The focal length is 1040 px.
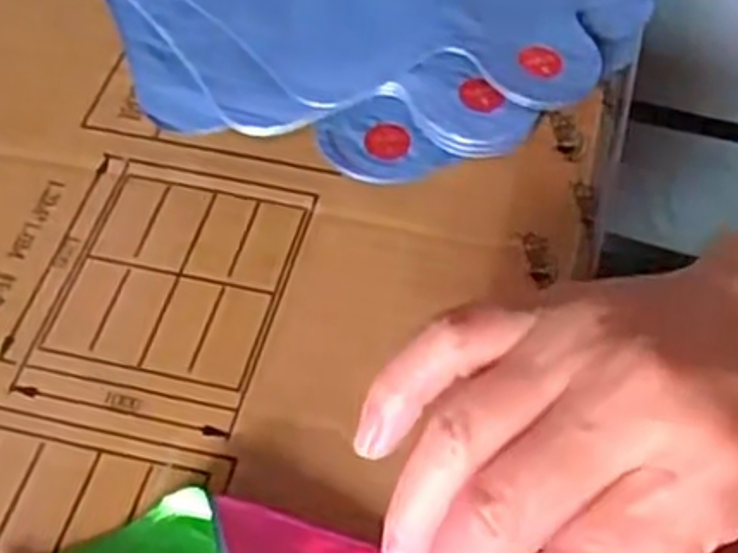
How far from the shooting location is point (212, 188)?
0.341 meters

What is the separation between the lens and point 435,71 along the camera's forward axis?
0.347m

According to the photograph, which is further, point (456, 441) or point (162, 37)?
point (162, 37)

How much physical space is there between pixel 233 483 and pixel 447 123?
0.429ft

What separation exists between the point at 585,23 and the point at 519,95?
0.050 m

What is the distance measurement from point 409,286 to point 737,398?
12.0cm

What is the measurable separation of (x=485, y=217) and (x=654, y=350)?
110 mm

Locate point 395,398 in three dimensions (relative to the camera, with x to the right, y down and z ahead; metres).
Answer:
(0.007, 0.028, 0.249)

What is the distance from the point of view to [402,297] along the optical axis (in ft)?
1.045

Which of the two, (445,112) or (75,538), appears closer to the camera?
(75,538)

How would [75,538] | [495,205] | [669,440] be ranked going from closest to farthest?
[669,440] → [75,538] → [495,205]

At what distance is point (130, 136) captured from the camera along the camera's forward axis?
354 millimetres

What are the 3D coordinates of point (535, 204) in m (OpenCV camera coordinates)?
(0.054, -0.023, 0.332)

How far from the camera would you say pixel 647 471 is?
220 millimetres

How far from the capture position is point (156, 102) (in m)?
0.361

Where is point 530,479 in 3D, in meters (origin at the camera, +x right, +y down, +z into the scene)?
(0.035, 0.043, 0.224)

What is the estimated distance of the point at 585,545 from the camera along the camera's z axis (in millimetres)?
223

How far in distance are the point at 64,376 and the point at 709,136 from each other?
42.7 cm

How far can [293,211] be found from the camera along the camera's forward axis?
13.15 inches

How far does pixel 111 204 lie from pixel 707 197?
1.351 ft

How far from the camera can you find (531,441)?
0.228 meters

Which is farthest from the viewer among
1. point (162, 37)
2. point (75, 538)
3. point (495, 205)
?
point (162, 37)

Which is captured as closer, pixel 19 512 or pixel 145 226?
pixel 19 512
